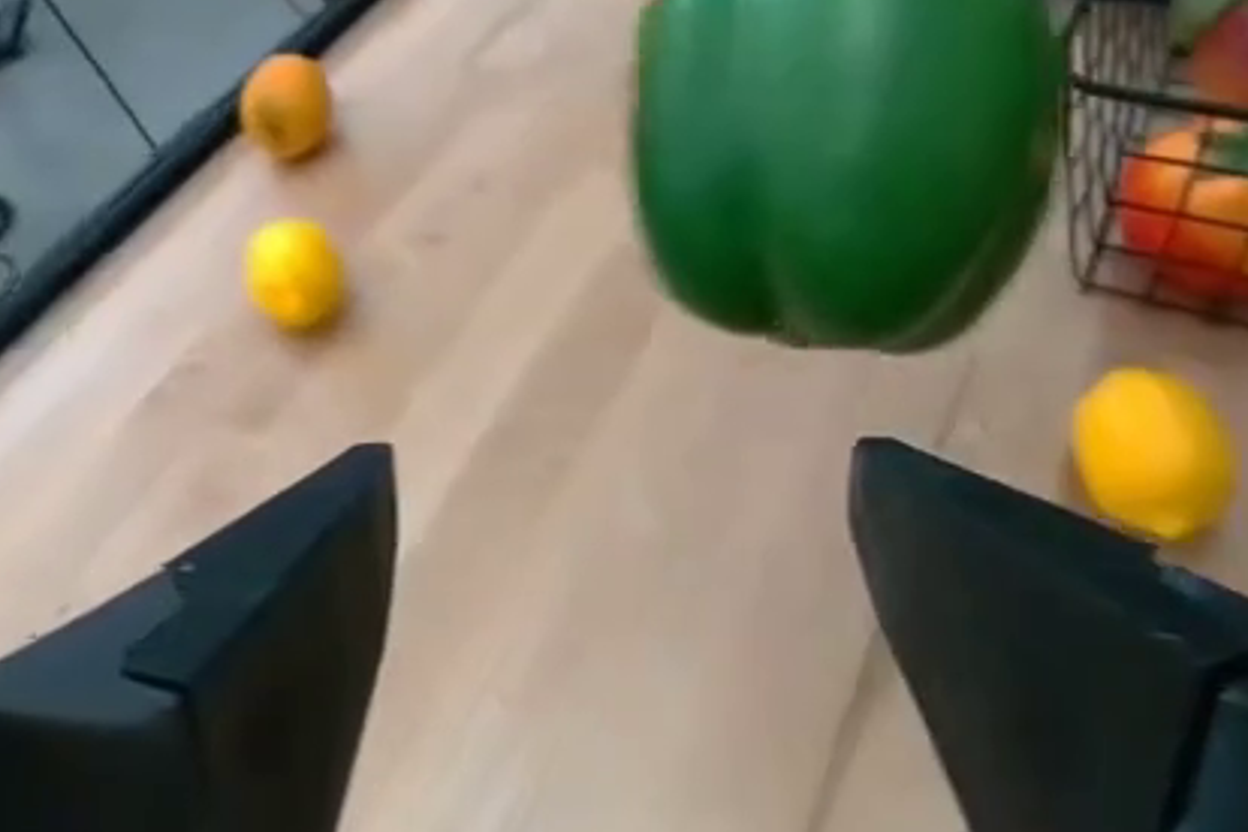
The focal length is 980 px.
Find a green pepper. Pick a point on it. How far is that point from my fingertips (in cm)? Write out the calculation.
Where the fingertips would meet: at (617, 495), depth ≈ 11.0 cm
Green pepper: at (851, 52), depth ≈ 15.5 cm
Forward = object depth − fingertip depth = 15.5 − 11.0 = 4.5 cm
Right of the fingertips ≈ 4.2 cm
Down from the fingertips ≈ -6.2 cm
Total distance = √(forward² + right² + down²) = √(4.5² + 4.2² + (-6.2)²) = 8.7 cm
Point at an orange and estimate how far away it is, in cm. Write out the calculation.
Pixel: (287, 88)
Opposite edges: (284, 55), (284, 161)
Apparent span = 161 − 55 = 106 px
True span ≈ 6.8 cm
Distance = focal length × true span / apparent span = 980 × 6.8 / 106 = 62.9 cm
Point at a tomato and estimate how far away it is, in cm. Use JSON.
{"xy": [1231, 197], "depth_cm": 39.1}
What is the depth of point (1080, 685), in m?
0.07
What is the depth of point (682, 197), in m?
0.18
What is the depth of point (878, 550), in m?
0.10
